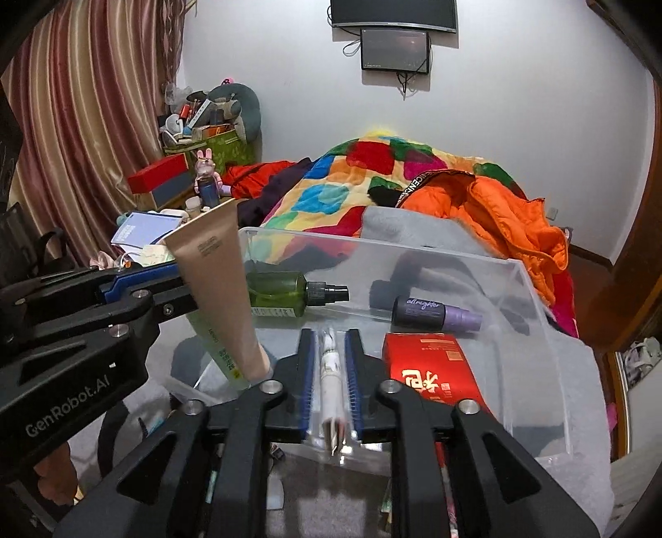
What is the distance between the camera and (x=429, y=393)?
12.7 cm

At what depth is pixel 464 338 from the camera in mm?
203

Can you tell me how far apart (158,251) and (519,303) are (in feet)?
2.79

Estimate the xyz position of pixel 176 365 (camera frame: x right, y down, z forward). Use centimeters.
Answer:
(-13.5, 8.2, 19.3)

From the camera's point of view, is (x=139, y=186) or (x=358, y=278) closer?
(x=358, y=278)

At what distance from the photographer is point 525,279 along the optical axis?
15.1cm

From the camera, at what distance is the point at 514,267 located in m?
0.17

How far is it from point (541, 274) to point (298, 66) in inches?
69.15

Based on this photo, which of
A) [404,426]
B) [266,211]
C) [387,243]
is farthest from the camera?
[266,211]

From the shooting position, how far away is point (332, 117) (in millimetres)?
1467

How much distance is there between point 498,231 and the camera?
1.161 ft

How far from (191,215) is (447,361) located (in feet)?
3.54

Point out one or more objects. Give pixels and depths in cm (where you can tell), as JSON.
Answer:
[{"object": "red carton", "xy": [431, 368], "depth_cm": 14.4}, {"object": "pale green tube", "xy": [216, 351], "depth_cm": 12.9}, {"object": "beige tube", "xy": [220, 286], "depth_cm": 10.6}, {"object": "purple bottle", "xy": [435, 313], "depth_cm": 19.9}, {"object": "clear plastic box", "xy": [372, 244]}, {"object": "green spray bottle", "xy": [280, 294], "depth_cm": 21.8}]

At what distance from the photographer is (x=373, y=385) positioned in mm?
78

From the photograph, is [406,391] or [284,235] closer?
[406,391]

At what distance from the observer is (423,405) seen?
6.9cm

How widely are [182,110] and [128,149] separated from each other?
0.53 m

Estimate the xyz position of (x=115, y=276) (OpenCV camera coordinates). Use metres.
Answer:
(-0.107, 0.001, 0.098)
